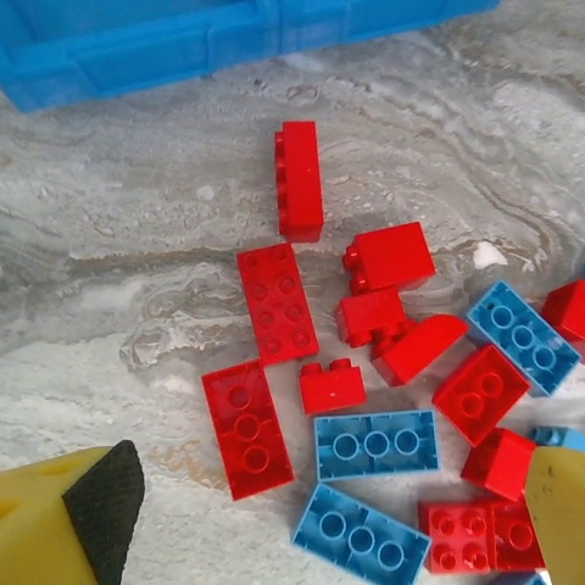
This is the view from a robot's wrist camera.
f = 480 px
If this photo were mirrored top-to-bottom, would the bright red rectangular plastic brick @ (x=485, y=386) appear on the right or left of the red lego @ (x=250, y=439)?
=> right
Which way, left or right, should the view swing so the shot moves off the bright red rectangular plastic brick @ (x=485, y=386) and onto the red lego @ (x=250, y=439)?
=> left
